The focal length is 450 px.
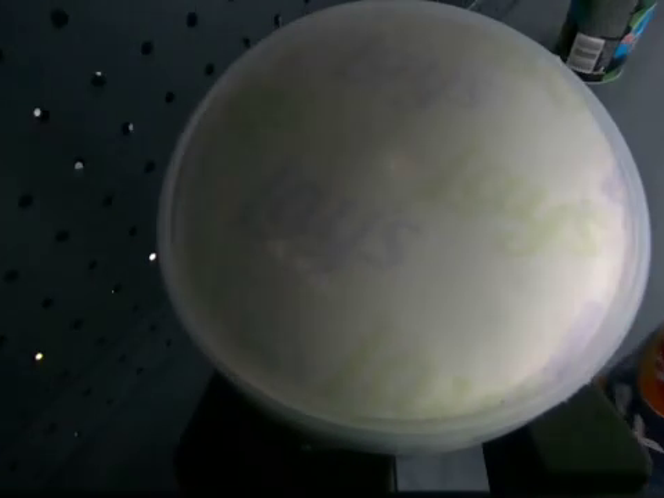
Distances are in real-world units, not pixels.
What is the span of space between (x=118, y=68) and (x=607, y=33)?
1.283ft

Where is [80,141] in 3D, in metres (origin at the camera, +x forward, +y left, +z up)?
(0.200, 0.109, 0.047)

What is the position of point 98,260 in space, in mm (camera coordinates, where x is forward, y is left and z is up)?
(237, 121, -6)

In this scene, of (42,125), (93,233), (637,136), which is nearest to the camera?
(42,125)

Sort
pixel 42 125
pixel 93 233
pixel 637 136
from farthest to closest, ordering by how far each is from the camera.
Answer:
1. pixel 637 136
2. pixel 93 233
3. pixel 42 125

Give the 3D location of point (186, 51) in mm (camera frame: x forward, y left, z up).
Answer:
(218, 69, 94)

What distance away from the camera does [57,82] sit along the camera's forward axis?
7.14 inches

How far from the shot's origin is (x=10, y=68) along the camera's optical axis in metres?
0.17

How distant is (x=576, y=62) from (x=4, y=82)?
0.43 meters

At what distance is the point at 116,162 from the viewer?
21.8 cm

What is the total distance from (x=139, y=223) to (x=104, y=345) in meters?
0.08

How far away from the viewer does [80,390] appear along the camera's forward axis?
0.887 feet

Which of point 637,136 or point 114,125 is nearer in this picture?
point 114,125

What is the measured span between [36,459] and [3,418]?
0.05 m

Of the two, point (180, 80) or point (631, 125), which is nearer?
point (180, 80)

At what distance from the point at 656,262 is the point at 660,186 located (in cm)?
7.7

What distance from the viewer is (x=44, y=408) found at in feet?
0.84

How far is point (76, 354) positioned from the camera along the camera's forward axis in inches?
10.07

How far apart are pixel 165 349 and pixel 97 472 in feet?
0.27

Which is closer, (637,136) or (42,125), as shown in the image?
(42,125)

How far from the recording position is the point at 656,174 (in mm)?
350

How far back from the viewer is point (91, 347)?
262mm

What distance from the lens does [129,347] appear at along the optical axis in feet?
0.93
